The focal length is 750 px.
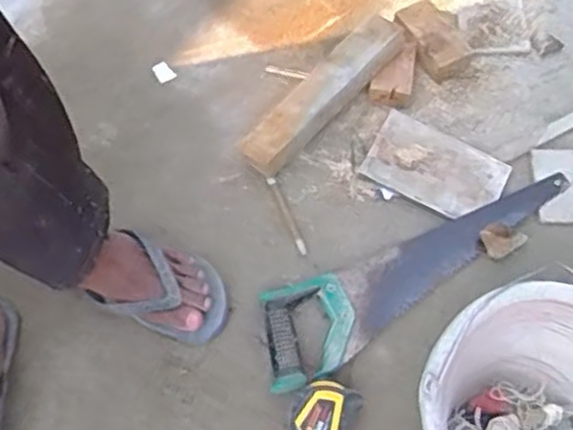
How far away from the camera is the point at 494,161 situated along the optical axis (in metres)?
0.967

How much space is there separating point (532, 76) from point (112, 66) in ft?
1.893

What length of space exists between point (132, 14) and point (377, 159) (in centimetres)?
40.8

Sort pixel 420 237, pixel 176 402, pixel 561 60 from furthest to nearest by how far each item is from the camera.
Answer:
pixel 561 60, pixel 420 237, pixel 176 402

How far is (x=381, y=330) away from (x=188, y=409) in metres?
0.244

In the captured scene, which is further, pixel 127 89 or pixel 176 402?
pixel 127 89

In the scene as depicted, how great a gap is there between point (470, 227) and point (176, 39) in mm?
477

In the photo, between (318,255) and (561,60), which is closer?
(318,255)

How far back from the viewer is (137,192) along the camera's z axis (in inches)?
37.58

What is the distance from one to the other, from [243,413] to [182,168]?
321 millimetres

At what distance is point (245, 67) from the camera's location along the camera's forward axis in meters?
1.034

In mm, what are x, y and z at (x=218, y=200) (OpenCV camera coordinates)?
(-86, -19, 947)

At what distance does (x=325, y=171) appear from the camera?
3.196 ft

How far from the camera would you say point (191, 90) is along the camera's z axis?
3.351ft

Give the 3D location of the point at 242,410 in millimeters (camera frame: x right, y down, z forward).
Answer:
(-50, 220, 846)

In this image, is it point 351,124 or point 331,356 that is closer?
point 331,356

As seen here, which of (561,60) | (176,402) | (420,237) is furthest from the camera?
(561,60)

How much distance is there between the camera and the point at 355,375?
0.856 meters

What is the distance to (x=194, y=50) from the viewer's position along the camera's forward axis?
41.14 inches

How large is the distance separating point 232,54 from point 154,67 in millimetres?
111

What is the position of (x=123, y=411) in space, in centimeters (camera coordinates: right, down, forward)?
(-18.4, 22.1, 84.4)

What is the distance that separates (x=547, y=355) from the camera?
2.694ft

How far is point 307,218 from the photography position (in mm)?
953
